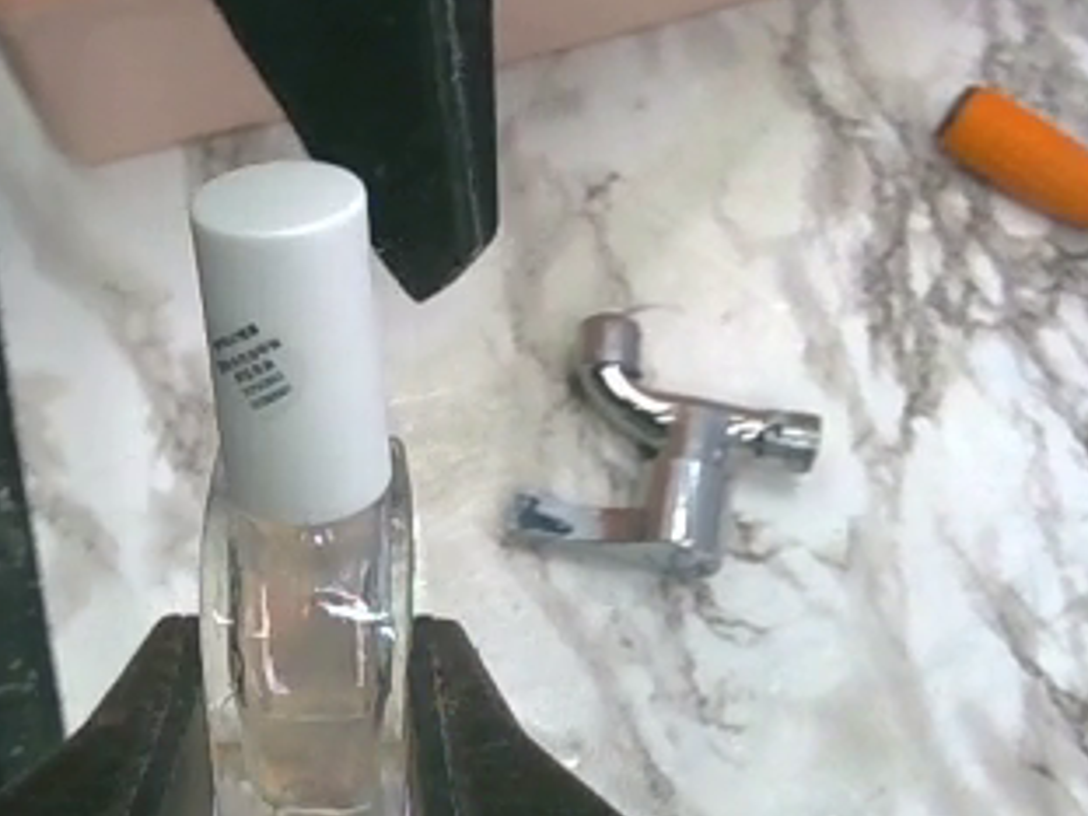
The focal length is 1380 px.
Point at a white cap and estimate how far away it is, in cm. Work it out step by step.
Location: (281, 229)
Opposite edges: (273, 162), (310, 524)
Size in pixels = sqrt((310 - 273)**2 + (524 - 162)**2) = 364 px
Physical size ~ 3.3 cm
Distance from the camera = focal length * physical size / size in pixels = 1380 * 3.3 / 364 = 12.5 cm
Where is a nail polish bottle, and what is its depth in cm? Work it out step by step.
Location: (306, 548)
Opposite edges: (212, 502), (408, 498)
Size in pixels = sqrt((408 - 212)**2 + (502 - 498)**2) = 196 px
Physical size ~ 1.9 cm
Distance from the camera = focal length * physical size / size in pixels = 1380 * 1.9 / 196 = 13.4 cm
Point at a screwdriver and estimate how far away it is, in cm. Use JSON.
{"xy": [1026, 159], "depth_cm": 47.0}
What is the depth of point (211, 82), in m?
0.453
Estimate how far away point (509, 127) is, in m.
0.496
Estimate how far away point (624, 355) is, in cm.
44.5
